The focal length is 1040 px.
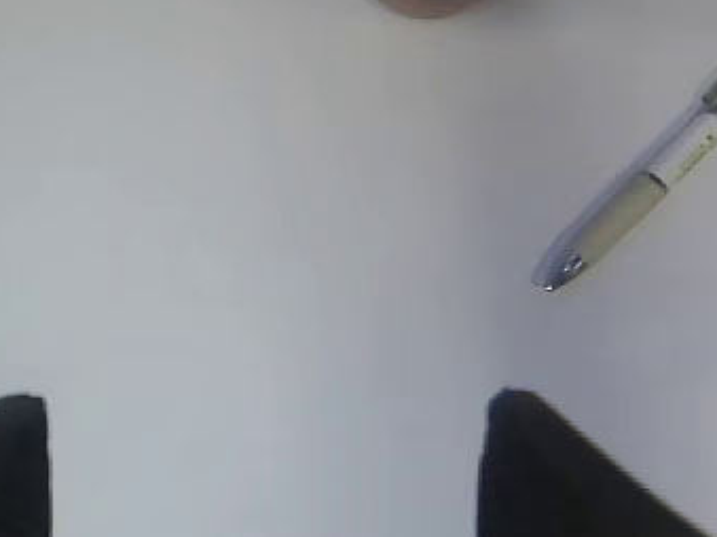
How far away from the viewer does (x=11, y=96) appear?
376 millimetres

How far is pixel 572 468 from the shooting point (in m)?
0.102

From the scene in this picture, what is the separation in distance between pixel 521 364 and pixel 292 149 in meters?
0.114

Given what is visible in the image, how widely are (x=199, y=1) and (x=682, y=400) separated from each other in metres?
0.228

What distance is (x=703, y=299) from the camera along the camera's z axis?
0.394 m

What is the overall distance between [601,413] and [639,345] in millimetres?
28

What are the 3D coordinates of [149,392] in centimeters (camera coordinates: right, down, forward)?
(-7.6, 4.5, 37.8)

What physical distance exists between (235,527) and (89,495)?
0.177ft

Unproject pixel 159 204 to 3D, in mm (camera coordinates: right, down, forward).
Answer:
(-74, -24, 380)

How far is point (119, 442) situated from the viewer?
37.7 centimetres

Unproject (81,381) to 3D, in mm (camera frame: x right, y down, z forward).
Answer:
(-101, 42, 377)

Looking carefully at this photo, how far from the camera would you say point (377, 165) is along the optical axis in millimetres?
386

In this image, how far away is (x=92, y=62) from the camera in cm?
37.9

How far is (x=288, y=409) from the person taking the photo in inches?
15.04

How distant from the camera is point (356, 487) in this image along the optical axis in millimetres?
383

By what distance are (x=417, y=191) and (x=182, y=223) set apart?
8.8 centimetres

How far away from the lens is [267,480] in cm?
38.1

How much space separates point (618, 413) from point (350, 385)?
0.096m
